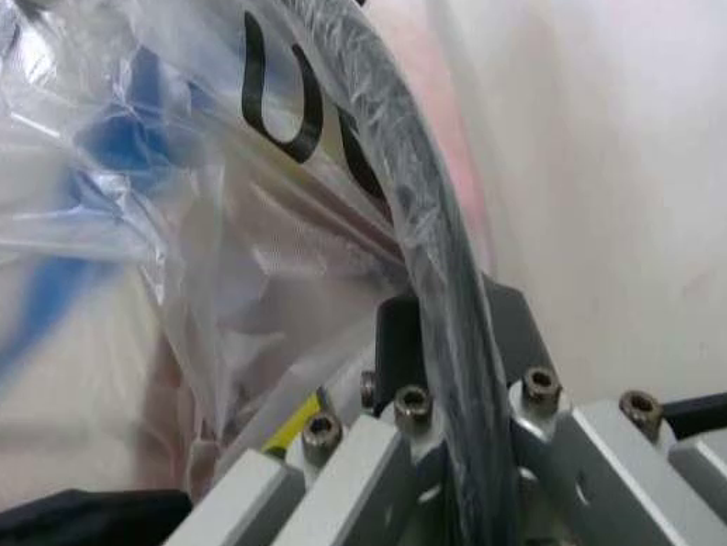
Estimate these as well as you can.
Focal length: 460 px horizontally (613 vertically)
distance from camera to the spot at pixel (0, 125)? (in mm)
164
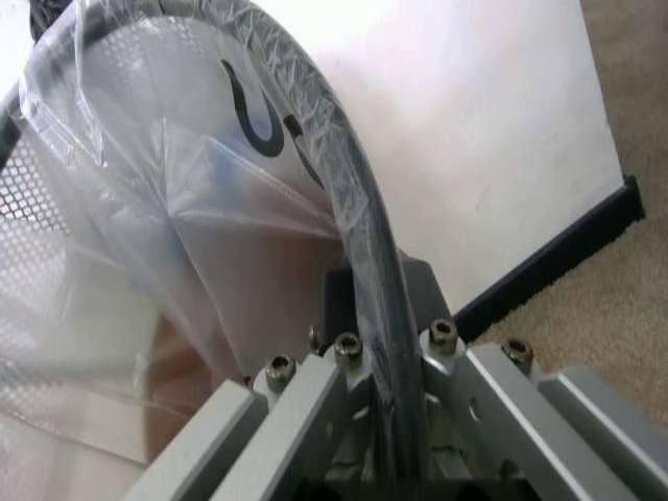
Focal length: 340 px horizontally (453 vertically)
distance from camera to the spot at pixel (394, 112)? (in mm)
429
